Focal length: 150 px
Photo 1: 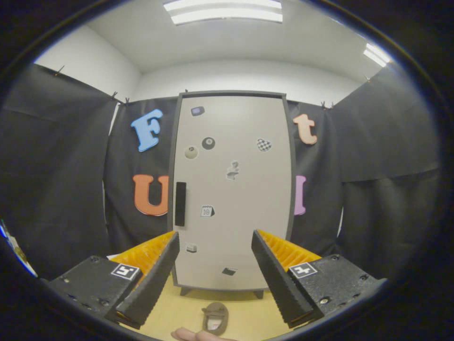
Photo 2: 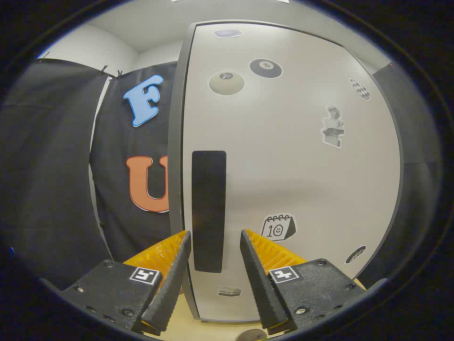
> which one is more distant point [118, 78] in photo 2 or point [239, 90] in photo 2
point [118, 78] in photo 2
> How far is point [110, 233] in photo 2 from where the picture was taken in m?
around 0.702 m
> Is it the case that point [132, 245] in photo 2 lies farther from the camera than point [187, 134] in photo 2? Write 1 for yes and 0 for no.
1
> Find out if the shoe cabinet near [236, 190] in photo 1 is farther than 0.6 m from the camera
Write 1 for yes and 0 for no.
0
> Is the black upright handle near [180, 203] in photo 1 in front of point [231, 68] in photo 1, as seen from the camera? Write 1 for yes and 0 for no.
1
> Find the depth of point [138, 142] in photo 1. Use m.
around 1.053 m
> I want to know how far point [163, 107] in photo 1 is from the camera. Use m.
around 1.088 m
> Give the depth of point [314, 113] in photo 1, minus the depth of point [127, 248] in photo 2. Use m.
0.391 m
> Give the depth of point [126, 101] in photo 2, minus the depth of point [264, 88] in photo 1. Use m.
-0.605 m
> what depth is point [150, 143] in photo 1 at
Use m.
around 1.038 m
